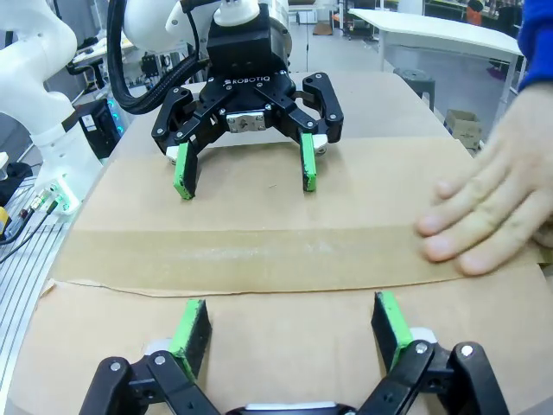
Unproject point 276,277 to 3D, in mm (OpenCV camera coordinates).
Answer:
(-1, 36, 181)

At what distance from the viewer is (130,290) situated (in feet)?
0.58

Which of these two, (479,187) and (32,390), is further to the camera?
(479,187)

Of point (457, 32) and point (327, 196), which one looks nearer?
point (327, 196)

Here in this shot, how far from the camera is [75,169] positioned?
549 mm

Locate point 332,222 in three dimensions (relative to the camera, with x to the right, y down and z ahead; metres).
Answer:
(0.037, 0.005, 0.208)

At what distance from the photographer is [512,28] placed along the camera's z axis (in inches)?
105.08

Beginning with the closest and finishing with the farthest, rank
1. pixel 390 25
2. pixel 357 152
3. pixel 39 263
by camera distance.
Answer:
pixel 357 152 → pixel 39 263 → pixel 390 25

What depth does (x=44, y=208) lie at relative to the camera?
0.55 metres

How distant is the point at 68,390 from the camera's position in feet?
0.38

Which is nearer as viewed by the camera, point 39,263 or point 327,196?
point 327,196

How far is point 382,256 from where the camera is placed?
185 millimetres

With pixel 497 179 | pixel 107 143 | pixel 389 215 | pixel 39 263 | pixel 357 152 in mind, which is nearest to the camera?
pixel 497 179

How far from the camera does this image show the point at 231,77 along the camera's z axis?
260mm

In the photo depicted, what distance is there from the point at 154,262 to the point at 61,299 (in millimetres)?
73

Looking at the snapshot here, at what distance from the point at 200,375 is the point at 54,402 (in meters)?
0.08

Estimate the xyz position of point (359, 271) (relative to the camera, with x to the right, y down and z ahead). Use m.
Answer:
(0.048, 0.033, 0.179)

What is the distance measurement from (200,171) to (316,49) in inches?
140.48

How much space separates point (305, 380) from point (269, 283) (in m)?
0.06

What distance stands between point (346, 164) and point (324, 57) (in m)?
3.27

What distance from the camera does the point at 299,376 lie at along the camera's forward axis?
0.14 metres

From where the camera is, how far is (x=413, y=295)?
0.16 metres

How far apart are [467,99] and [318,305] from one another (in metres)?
2.71
